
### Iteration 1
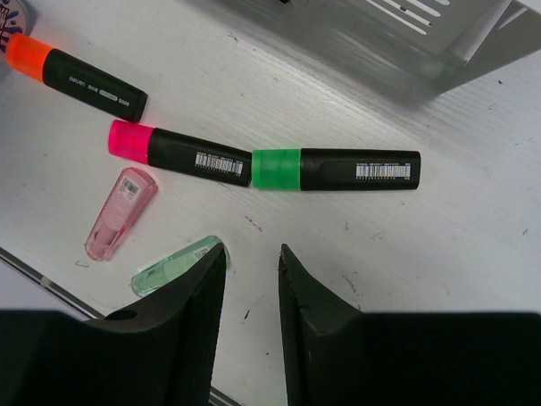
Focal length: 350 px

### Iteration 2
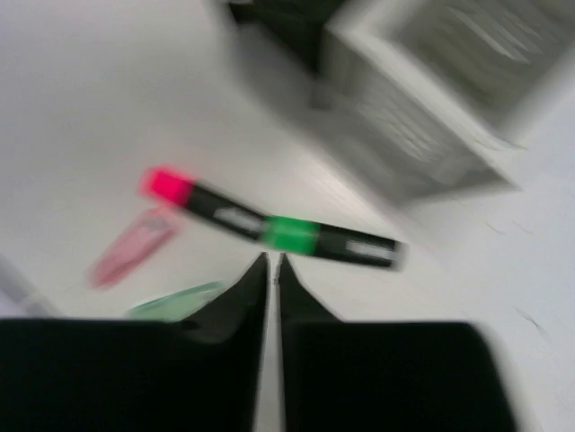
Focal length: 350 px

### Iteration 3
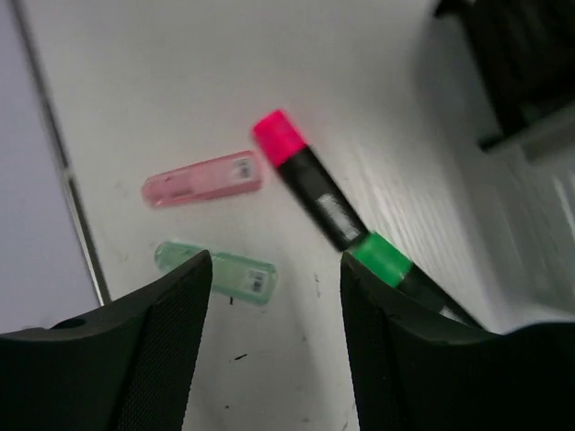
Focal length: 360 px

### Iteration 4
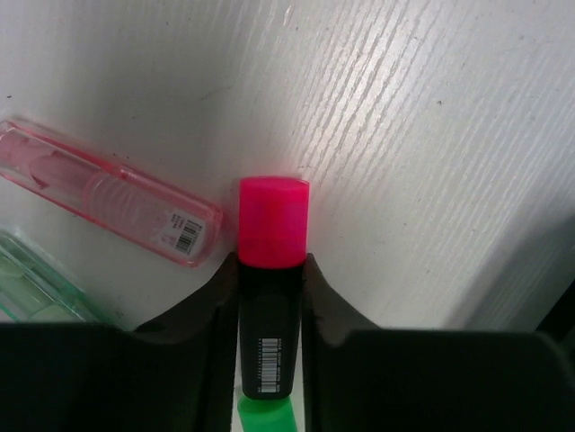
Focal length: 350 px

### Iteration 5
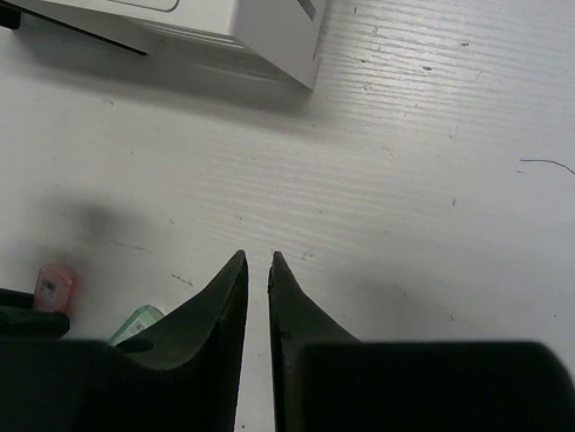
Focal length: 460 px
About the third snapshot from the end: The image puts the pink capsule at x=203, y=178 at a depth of 9.6 inches.
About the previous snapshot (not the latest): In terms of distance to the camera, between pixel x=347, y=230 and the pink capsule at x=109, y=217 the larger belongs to pixel x=347, y=230.
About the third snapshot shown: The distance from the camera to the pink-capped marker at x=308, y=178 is 9.4 inches.
